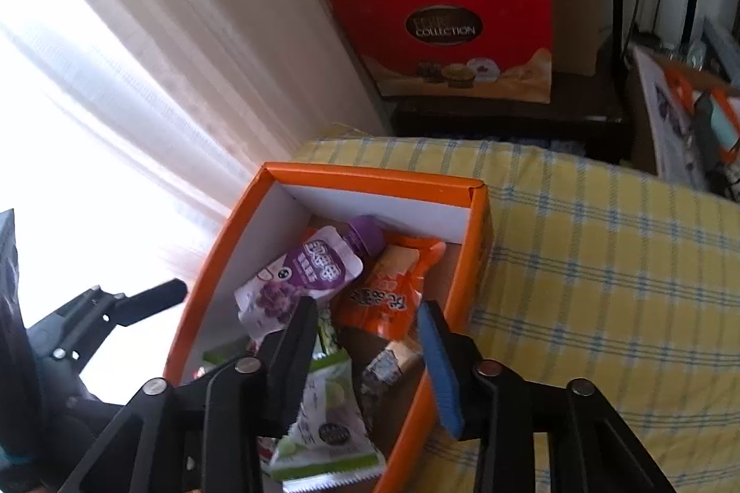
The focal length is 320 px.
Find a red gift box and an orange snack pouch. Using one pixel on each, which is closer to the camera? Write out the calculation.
Red gift box: pixel (468, 30), depth ≈ 38.5 cm
Orange snack pouch: pixel (381, 305), depth ≈ 20.6 cm
Comparison: 20.6 < 38.5
Closer to the camera: orange snack pouch
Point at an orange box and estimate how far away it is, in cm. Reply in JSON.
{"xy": [421, 204], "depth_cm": 18.7}
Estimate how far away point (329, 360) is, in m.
0.176
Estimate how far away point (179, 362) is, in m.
0.199
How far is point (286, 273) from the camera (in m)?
0.227
